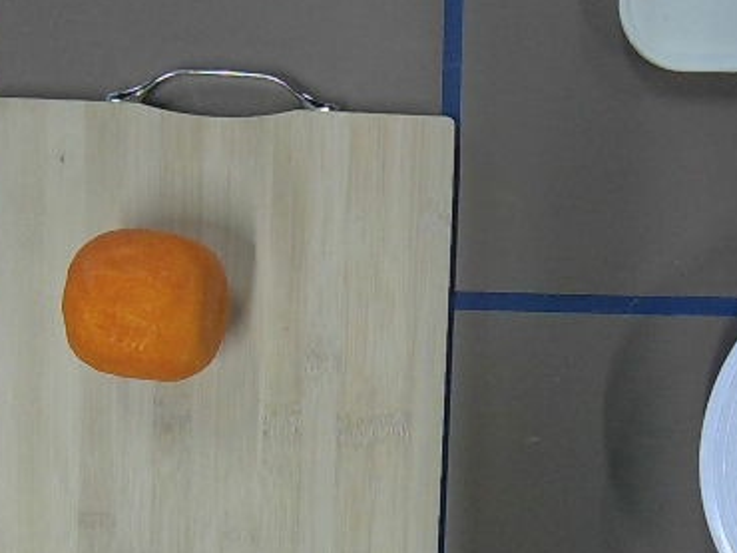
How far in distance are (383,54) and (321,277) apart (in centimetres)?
11.9

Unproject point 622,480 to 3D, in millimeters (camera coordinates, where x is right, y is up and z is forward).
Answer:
(137, -110, 489)

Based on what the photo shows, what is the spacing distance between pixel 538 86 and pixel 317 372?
18.8 cm

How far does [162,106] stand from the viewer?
19.10 inches

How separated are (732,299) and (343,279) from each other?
0.21 metres

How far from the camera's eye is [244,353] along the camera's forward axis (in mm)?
481

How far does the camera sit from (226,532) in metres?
0.49

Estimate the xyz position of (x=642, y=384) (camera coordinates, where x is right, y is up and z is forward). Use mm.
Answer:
(146, -58, 485)

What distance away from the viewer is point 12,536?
1.623 ft

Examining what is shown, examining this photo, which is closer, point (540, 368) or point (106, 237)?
point (106, 237)

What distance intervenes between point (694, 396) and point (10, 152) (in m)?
0.38

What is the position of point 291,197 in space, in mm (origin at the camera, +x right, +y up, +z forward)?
(-39, 40, 475)

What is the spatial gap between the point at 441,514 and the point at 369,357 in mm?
96

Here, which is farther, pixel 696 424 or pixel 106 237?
pixel 696 424

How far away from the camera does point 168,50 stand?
486 mm

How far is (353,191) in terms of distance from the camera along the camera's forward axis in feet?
1.55

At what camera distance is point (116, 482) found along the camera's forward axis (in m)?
0.49

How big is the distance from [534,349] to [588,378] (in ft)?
0.11

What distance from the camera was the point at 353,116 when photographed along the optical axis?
0.47m

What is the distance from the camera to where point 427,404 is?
0.48m
